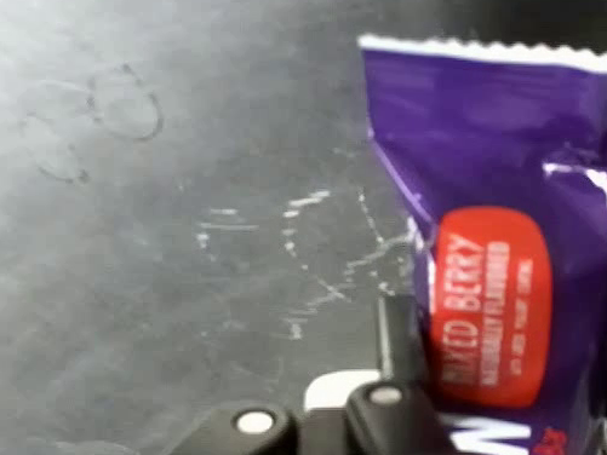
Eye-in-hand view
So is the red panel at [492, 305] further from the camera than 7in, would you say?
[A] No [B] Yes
[A] No
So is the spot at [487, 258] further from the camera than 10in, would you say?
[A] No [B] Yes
[A] No
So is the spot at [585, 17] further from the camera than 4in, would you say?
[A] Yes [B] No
[A] Yes
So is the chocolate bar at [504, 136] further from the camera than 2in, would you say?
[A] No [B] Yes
[B] Yes
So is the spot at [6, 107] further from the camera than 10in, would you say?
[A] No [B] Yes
[A] No
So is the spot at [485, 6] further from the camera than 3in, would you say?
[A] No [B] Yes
[B] Yes
